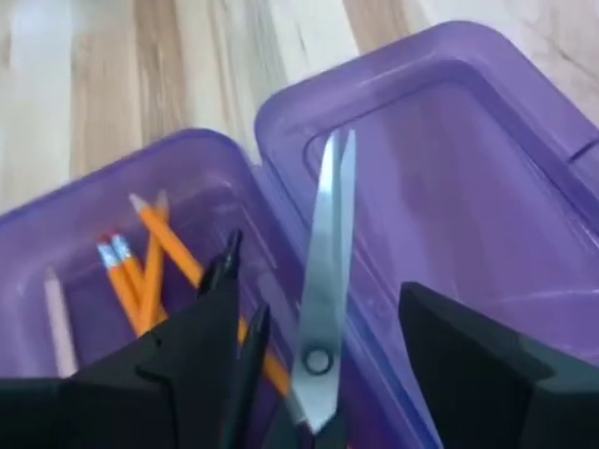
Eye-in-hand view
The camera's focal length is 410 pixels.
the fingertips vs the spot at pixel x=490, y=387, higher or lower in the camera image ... higher
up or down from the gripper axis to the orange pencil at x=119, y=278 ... down
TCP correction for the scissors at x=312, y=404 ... 0.0 centimeters left / 4.9 centimeters down
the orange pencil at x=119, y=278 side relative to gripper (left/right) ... left
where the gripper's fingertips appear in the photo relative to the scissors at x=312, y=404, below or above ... above
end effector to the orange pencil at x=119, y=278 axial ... 7.3 centimeters
